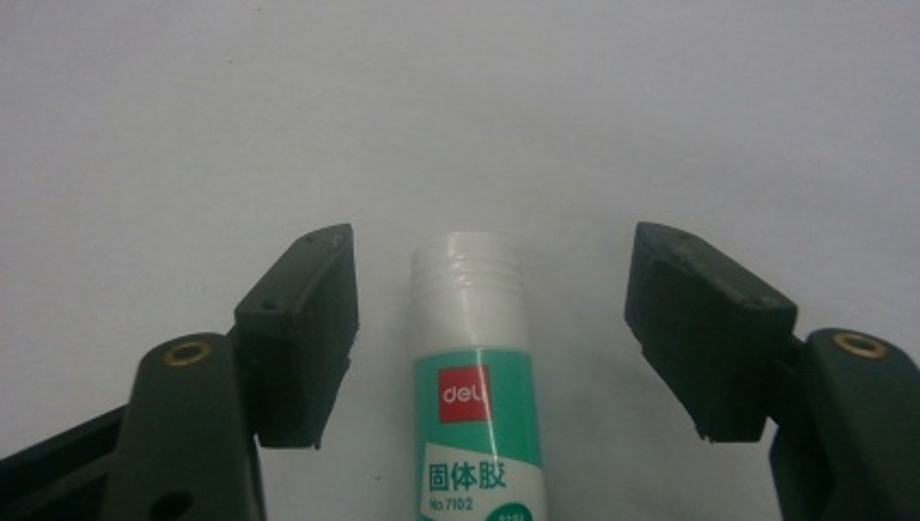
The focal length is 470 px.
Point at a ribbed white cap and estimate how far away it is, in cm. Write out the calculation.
Position in the image: (467, 287)
Endpoints: (462, 232), (470, 345)
Apparent span = √((470 - 462)² + (345 - 232)²) = 113 px
True span ≈ 2.4 cm
Depth = focal length · true span / apparent span = 470 · 2.4 / 113 = 10.0 cm
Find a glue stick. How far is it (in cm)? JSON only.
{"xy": [478, 450], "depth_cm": 8.2}
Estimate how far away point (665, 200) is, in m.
0.13
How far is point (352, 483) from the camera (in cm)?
10.5
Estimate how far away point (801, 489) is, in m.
0.06
